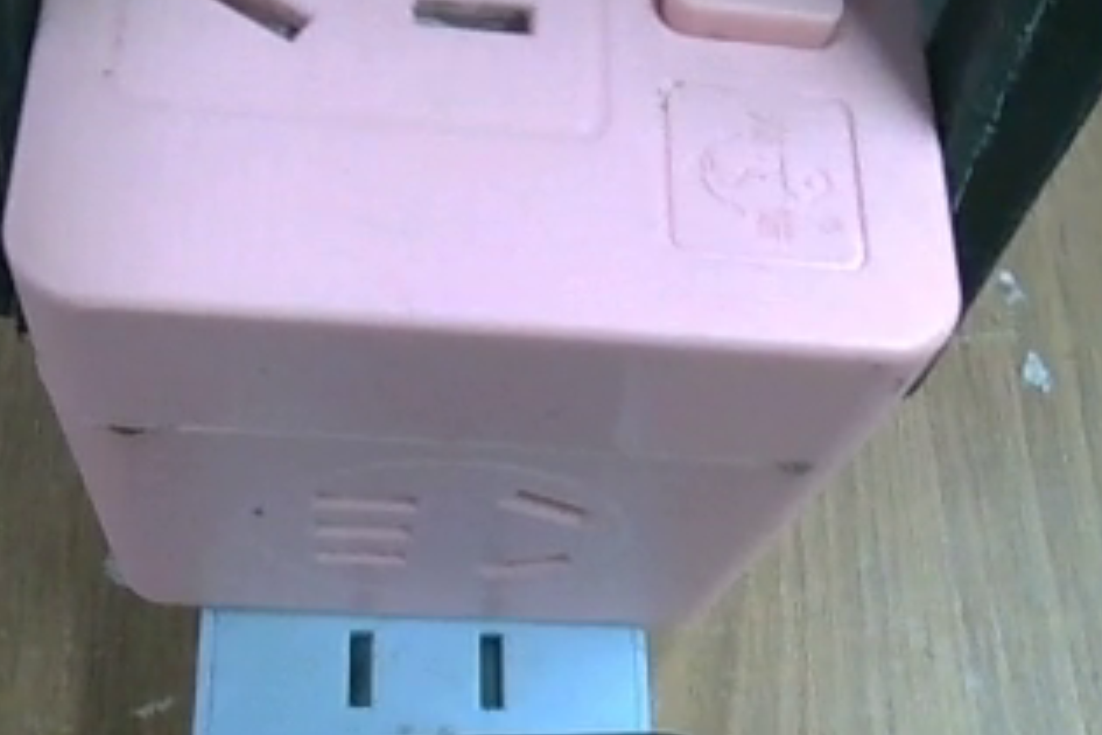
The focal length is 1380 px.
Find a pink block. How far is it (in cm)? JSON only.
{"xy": [484, 243], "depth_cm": 8.2}
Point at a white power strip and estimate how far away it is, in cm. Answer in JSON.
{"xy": [295, 684], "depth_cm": 12.8}
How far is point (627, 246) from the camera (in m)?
0.083
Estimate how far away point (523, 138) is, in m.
0.085
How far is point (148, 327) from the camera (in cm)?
8.1
